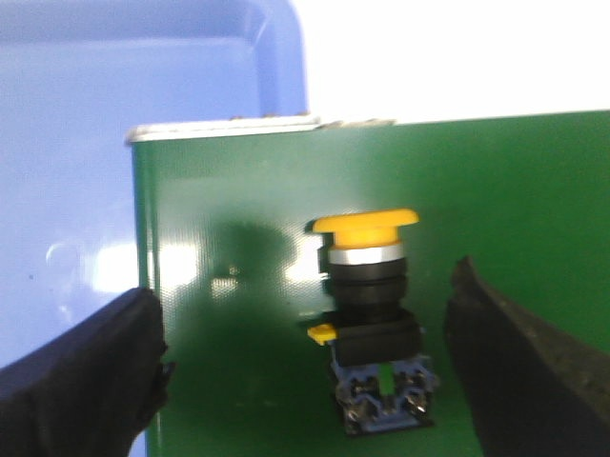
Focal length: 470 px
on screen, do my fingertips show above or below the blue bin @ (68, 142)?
below
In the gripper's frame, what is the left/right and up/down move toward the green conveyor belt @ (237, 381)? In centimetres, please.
left: 2.3 cm, down: 4.6 cm
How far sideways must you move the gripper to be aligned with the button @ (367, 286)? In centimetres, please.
right: 2.2 cm
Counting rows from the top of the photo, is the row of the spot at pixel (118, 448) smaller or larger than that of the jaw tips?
larger
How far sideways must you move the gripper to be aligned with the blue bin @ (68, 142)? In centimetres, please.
left: 11.8 cm
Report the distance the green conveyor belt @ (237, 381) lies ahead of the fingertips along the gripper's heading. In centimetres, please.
approximately 4.0 cm
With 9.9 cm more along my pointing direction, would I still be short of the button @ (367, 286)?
no
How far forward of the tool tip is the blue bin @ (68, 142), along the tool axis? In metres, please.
approximately 0.140 m
